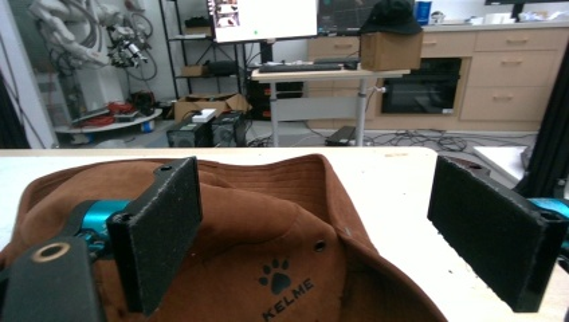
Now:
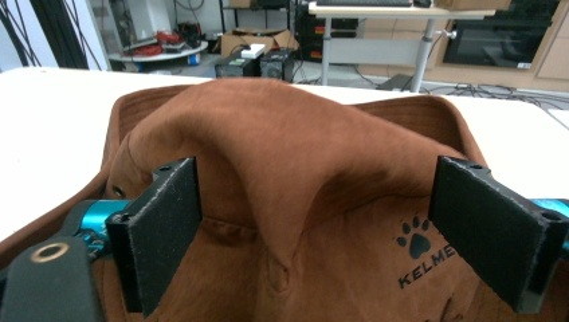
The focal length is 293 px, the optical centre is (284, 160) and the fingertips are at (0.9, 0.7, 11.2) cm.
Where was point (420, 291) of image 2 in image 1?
out of view
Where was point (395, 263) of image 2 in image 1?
[257, 300]
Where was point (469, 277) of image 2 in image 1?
[329, 305]
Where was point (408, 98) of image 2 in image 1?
[304, 157]
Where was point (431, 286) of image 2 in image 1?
[294, 316]
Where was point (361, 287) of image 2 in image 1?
out of view
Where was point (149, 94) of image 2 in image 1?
[67, 174]
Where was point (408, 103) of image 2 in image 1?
[305, 161]
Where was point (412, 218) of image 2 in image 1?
[271, 260]
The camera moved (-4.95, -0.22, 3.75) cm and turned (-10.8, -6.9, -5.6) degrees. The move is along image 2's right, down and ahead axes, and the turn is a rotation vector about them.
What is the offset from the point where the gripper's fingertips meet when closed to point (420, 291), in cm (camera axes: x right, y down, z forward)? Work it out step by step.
Same point in image 1: out of view, so can't triangulate
Depth: about 13.3 cm
Right of the camera = (x - centre x) * depth / focal length = (420 - 284) * 13.3 / 293 = 6.2 cm
Down from the camera = (y - centre y) * depth / focal length = (291 - 160) * 13.3 / 293 = 5.9 cm
From the fingertips = (right, down, depth) - fingertips = (6.2, 5.9, 13.3) - (0.9, 0.7, 11.2) = (5.3, 5.2, 2.1) cm
Would the fingertips close on that exact spot? no
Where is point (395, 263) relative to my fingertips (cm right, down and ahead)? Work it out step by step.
Same point in image 1: (257, 300)
Lens distortion: small
With the camera's turn undone = (257, 300) rotated by (10.8, 6.9, 5.6) degrees = (283, 235)
Disparity in x = 283 - 395 = -112 px
Pixels from centre = 283 - 284 = -1 px
Depth = (focal length * move right - pixels from centre * move ahead) / disparity = (293 * (-4.95) - (-1) * 3.75) / (-112) = (-1450.35 - (-3.75)) / (-112) = -1446.6 / (-112) = 12.9 cm
Right of the camera = (x - centre x) * depth / focal length = (395 - 284) * 12.9 / 293 = 4.9 cm
Down from the camera = (y - centre y) * depth / focal length = (263 - 160) * 12.9 / 293 = 4.5 cm
From the fingertips = (right, down, depth) - fingertips = (4.9, 4.5, 12.9) - (0.9, 0.7, 11.2) = (4.0, 3.8, 1.7) cm
Would the fingertips close on that exact spot? no
